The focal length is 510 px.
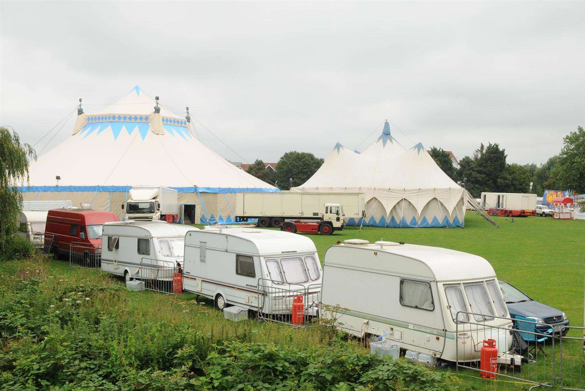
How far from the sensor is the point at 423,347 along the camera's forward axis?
8.56m

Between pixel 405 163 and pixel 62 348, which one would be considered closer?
pixel 62 348

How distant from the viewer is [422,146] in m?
42.3

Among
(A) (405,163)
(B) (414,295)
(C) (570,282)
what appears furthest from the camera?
(A) (405,163)

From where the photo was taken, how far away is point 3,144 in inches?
686

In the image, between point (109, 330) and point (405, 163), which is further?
point (405, 163)

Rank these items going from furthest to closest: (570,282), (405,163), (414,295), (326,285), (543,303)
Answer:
(405,163)
(570,282)
(543,303)
(326,285)
(414,295)

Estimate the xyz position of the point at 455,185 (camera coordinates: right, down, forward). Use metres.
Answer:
(13.11, -0.80, 40.94)

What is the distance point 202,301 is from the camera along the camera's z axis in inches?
563

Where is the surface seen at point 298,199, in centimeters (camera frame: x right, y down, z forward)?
(41, 25, 3600)

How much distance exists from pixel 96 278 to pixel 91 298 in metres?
2.96

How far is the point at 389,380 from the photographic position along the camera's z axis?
6.43 meters

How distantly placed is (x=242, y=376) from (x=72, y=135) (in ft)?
137

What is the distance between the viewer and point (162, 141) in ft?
136

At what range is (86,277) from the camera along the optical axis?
14.5 m

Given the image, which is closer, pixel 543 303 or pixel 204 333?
pixel 204 333

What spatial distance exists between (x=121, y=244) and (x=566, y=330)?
13206 mm

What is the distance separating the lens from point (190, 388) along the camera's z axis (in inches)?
262

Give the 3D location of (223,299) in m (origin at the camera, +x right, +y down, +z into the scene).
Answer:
(-1.75, 2.65, 12.91)

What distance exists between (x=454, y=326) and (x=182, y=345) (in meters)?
4.35

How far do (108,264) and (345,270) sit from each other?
10748 mm

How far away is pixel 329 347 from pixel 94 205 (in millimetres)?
31956

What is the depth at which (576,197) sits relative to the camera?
2793 inches
